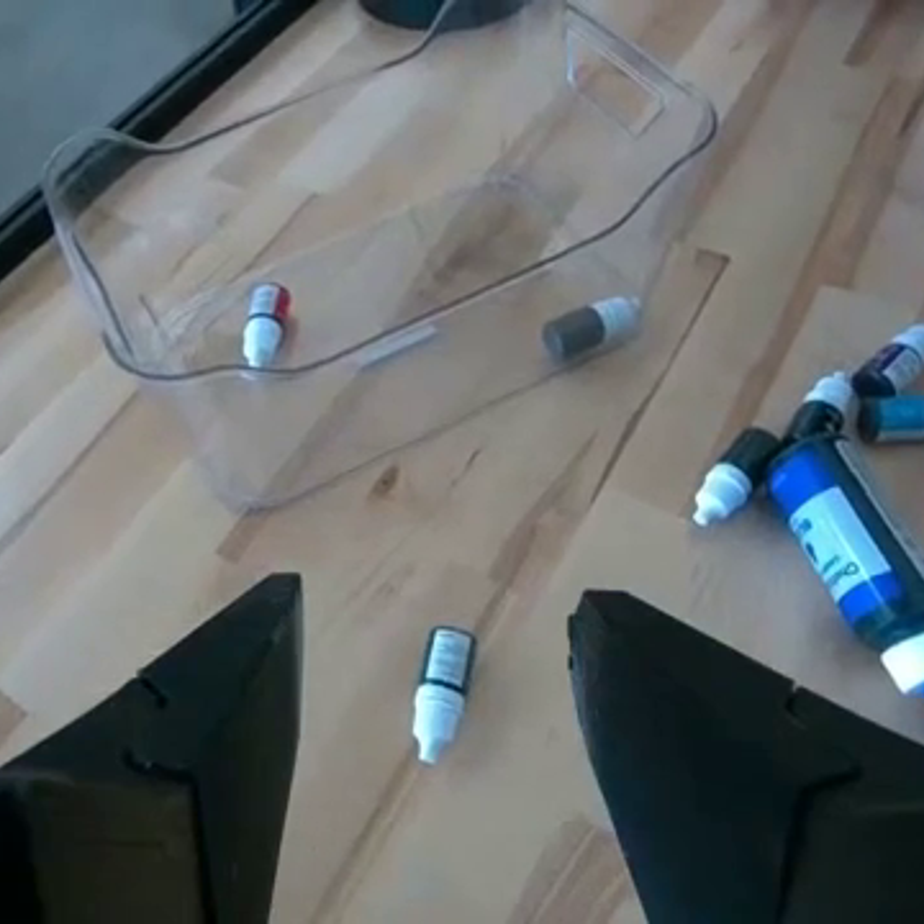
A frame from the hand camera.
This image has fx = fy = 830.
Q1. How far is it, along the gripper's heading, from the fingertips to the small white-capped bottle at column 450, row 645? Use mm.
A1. 172 millimetres.

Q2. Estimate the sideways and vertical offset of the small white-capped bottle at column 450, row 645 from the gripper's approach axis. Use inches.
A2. Right by 0.8 inches; down by 4.4 inches.

